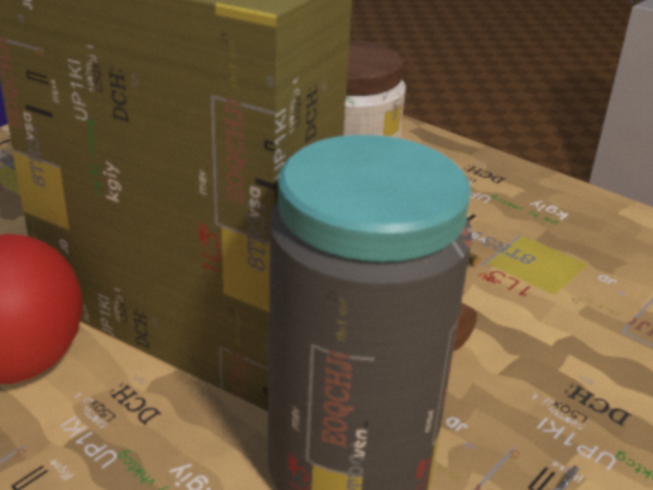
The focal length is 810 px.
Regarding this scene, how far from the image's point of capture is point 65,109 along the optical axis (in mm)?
364

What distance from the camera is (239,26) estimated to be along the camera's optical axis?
0.294 meters

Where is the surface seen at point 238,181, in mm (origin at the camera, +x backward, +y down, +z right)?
(-333, -26, -37)

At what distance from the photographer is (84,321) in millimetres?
442

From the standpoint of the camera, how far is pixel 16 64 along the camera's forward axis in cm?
36.6

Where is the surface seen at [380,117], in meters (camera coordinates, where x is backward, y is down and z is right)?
(-0.530, -0.083, 0.035)

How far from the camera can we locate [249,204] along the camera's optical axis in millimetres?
336

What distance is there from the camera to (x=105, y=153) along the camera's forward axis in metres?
0.365

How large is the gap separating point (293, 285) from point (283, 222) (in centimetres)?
2.3

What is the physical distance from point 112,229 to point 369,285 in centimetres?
17.1

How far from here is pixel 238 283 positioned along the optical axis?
0.364 metres

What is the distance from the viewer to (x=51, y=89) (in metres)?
0.362

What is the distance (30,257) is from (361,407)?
0.181 m

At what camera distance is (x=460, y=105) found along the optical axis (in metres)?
2.674

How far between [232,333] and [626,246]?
28.2cm

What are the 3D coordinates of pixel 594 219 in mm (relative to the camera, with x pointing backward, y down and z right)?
(-559, -18, 177)
